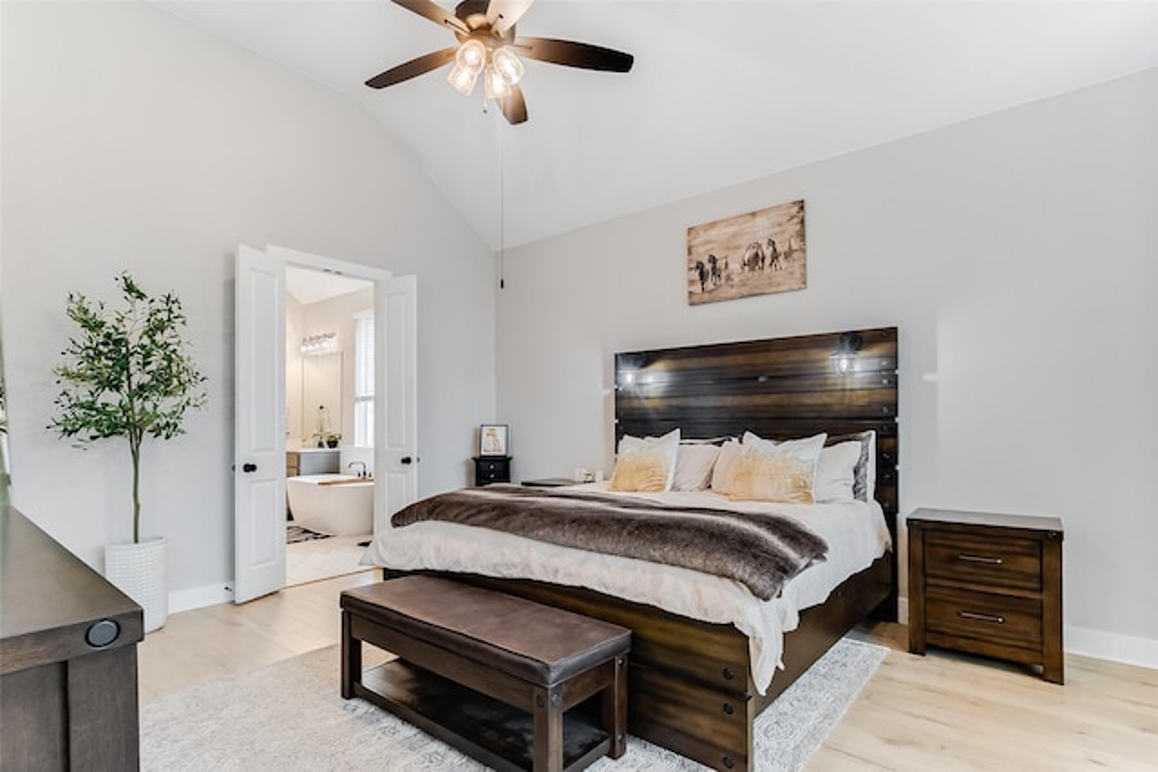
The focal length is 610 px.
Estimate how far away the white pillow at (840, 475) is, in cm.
343.6
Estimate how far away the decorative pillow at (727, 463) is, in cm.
380.4
